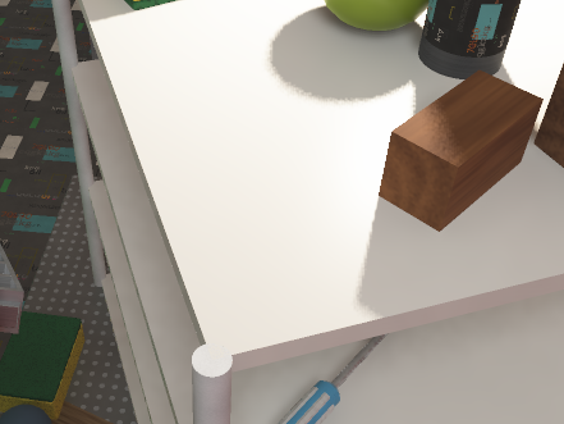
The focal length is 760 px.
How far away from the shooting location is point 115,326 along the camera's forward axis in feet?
2.831

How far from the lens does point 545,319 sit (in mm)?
523

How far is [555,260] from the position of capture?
351mm

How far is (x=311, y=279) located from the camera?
332 millimetres

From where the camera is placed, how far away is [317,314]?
1.043 ft

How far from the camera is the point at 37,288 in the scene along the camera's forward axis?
35.84 inches

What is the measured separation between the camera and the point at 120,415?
793 mm

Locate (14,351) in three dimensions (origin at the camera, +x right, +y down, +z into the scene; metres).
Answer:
(-0.285, 0.149, 0.794)

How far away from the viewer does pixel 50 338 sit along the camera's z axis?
0.809 m

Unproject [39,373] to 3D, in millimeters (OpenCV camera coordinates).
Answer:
(-253, 168, 776)

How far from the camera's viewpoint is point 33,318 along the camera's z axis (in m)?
0.828
